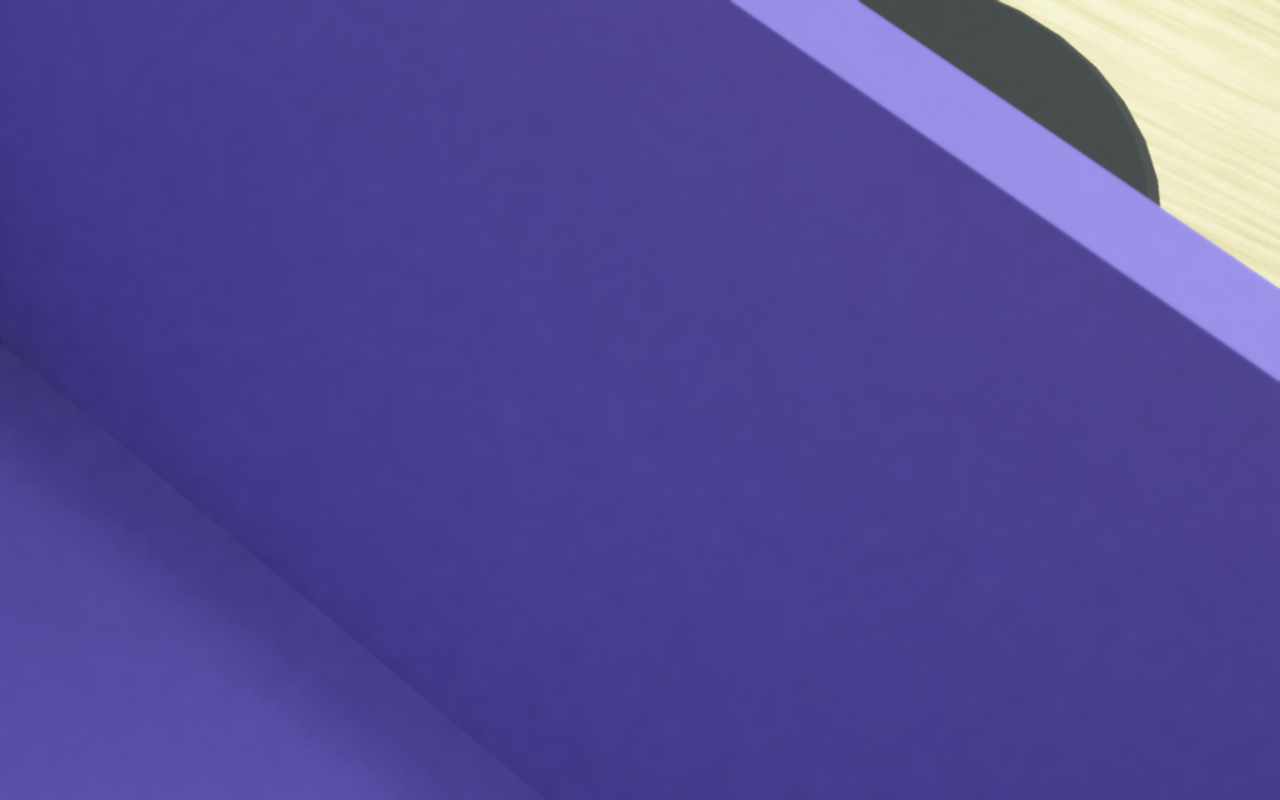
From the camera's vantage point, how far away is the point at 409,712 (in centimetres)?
53.2

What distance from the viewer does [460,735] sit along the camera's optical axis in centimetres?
53.0

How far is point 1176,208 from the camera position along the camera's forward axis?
0.592m

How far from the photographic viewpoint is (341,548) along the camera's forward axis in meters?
0.516

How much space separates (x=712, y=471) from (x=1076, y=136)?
0.087 m

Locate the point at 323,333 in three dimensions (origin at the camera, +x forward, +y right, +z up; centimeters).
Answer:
(46.4, -4.4, 0.9)

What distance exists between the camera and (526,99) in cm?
37.6

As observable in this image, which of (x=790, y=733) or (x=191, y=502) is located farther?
(x=191, y=502)

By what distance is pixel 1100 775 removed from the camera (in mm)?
383

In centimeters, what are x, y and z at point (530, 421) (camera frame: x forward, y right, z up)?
(43.3, -1.4, -0.3)

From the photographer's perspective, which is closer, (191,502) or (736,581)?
(736,581)

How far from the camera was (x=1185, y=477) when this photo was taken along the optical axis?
1.077ft

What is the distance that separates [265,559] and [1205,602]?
9.32 inches

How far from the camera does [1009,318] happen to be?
1.091ft

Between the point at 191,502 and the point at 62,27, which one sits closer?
the point at 62,27

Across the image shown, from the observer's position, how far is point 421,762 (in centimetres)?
52.7

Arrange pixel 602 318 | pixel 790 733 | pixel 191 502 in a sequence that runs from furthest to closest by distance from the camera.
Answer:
pixel 191 502 > pixel 790 733 > pixel 602 318

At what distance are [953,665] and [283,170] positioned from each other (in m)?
0.114

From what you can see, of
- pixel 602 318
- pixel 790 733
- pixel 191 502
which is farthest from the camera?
pixel 191 502

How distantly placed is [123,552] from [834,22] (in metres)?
0.250

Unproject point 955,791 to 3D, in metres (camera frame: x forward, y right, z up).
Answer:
(0.414, 0.039, -0.049)

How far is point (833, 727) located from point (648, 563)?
3.2 cm

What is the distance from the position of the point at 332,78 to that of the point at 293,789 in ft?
0.507
